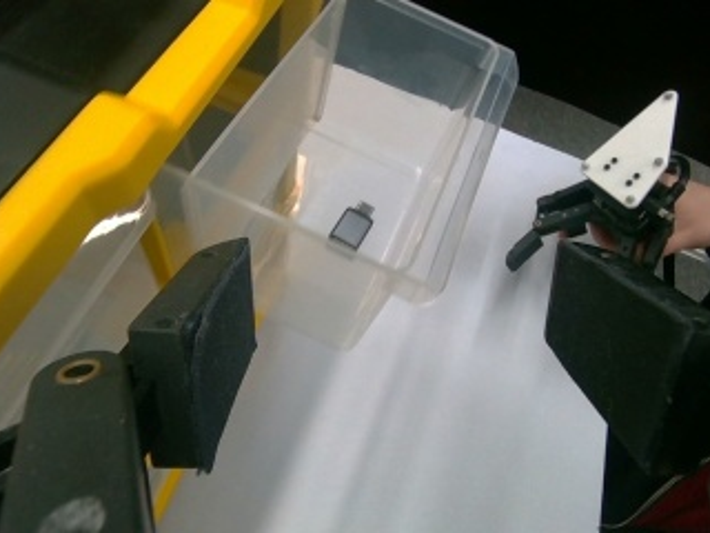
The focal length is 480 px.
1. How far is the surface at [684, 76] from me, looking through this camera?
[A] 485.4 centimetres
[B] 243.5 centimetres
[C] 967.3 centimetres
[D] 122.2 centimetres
D
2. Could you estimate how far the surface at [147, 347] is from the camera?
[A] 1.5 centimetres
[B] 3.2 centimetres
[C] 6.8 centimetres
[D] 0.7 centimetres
C
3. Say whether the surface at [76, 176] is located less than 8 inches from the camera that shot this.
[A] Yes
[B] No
A
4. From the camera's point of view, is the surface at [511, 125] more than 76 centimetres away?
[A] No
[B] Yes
B
